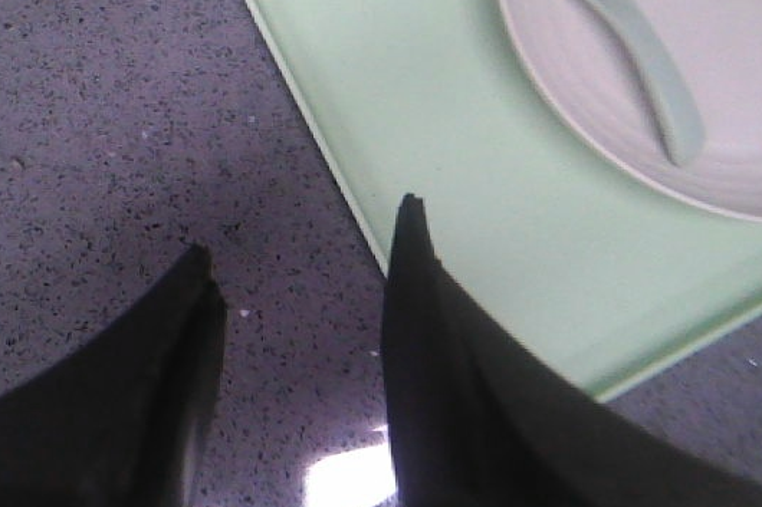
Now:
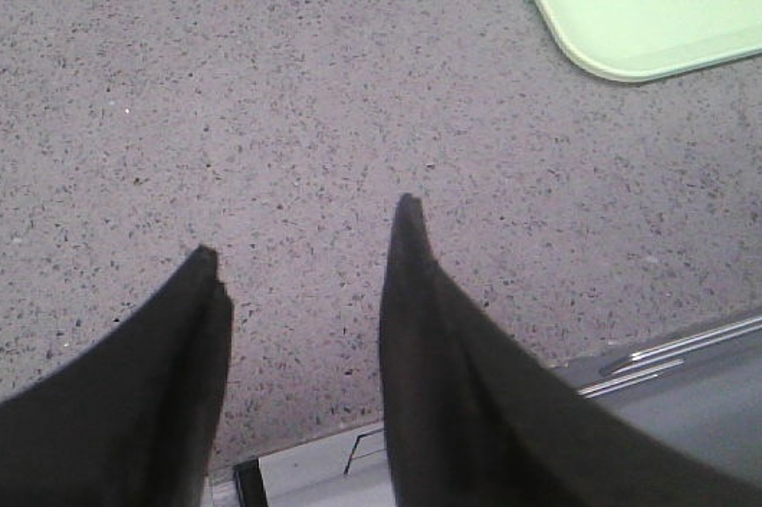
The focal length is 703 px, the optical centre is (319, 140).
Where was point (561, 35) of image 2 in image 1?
hidden
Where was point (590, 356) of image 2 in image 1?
out of view
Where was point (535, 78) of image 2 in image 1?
hidden
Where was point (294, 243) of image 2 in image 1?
out of view
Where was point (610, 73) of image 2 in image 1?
hidden
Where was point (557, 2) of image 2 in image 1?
hidden
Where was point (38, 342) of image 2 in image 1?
out of view
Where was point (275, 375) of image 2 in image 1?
out of view
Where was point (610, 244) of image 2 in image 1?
out of view
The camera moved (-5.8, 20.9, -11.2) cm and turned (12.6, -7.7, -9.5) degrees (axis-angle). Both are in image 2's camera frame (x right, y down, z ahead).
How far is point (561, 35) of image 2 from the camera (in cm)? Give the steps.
Match in image 1: hidden, so can't triangulate
Depth by eye ~ 35.1 cm
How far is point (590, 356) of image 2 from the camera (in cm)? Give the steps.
Match in image 1: out of view, so can't triangulate
Depth by eye ~ 28.4 cm
